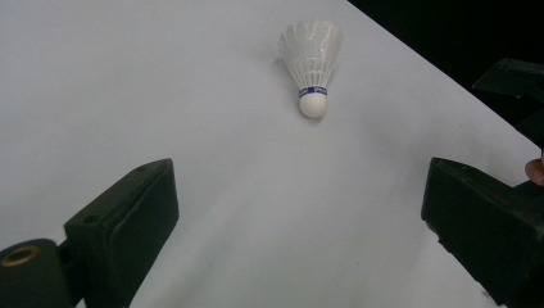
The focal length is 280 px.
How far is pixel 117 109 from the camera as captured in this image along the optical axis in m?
0.204

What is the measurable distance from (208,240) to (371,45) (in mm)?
321

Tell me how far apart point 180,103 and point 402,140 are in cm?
22.1

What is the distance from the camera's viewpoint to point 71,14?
0.234 metres

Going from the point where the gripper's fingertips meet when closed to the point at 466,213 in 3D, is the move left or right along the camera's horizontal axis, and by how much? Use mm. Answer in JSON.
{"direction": "right", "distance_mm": 43}

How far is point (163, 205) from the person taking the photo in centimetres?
8.3

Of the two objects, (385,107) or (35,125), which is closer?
(35,125)

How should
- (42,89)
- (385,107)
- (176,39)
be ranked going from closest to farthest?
(42,89) < (176,39) < (385,107)

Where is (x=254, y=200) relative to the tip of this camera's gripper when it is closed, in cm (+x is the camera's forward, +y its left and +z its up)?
(9.0, 2.2, -2.6)

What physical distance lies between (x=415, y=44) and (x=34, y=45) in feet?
1.657

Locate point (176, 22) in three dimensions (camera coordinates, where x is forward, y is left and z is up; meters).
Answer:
(0.270, 0.094, 0.129)

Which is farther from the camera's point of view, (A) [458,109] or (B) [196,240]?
(A) [458,109]

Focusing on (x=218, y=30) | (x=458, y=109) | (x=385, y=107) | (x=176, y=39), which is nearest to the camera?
(x=176, y=39)

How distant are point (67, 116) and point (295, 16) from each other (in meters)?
0.271

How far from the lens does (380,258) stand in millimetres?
213

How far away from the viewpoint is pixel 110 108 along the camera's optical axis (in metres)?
0.203

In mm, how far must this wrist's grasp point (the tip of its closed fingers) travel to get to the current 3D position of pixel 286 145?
125

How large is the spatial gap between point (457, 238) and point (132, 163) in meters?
0.184

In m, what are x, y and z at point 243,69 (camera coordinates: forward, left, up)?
(0.267, 0.028, 0.081)

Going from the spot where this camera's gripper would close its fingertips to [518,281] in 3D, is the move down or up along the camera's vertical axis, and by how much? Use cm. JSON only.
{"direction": "down", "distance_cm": 2.1}

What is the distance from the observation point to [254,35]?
29.9 centimetres

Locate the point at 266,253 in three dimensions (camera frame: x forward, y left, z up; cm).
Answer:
(18.7, 0.4, -6.7)

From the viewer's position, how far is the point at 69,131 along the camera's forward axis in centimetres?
18.5

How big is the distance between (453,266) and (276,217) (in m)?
0.158

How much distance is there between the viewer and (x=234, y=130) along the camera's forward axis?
0.749 ft

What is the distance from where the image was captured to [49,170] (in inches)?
6.67

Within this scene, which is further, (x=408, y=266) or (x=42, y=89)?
(x=408, y=266)
